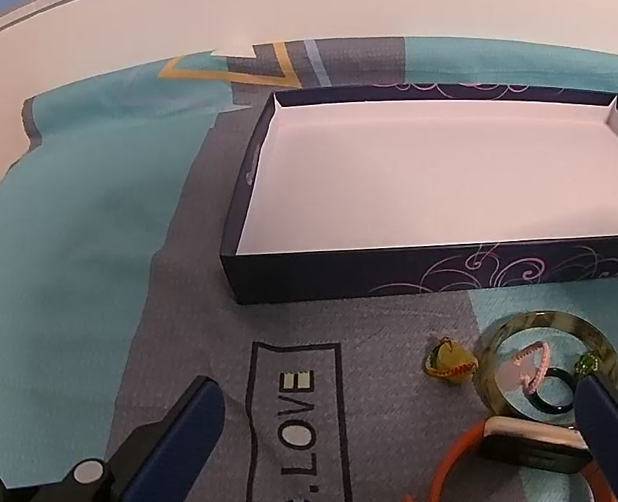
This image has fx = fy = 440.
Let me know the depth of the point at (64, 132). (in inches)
I'd estimate 16.9 inches.
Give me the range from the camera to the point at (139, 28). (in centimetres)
Approximately 38.7 centimetres.
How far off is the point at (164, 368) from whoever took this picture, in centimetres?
Its depth is about 18.9 centimetres.
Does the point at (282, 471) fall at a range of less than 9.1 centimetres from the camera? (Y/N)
N
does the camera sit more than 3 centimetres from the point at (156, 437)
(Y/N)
Y
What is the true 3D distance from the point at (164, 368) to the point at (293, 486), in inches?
Looks like 3.2 inches.
